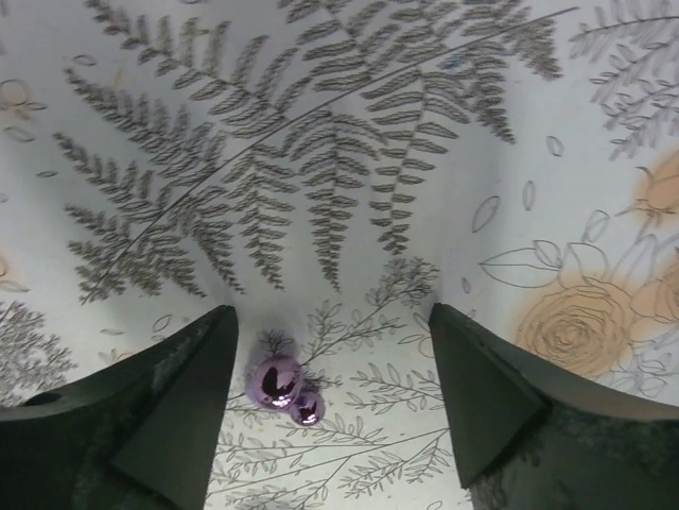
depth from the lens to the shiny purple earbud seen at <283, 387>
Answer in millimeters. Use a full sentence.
The shiny purple earbud seen at <283, 387> sits 156 mm from the camera.
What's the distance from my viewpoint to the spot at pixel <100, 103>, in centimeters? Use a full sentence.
The spot at pixel <100, 103> has a depth from the camera of 12.2 cm.
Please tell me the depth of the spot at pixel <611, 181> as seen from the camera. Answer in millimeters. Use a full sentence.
The spot at pixel <611, 181> lies at roughly 133 mm from the camera.
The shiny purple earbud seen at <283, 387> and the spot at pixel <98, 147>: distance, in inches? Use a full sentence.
The estimated distance from the spot at pixel <98, 147> to the shiny purple earbud seen at <283, 387> is 3.7 in.
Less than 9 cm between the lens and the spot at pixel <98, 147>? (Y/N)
N
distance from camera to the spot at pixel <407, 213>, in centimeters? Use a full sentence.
In this image, the depth of the spot at pixel <407, 213> is roughly 13.7 cm.
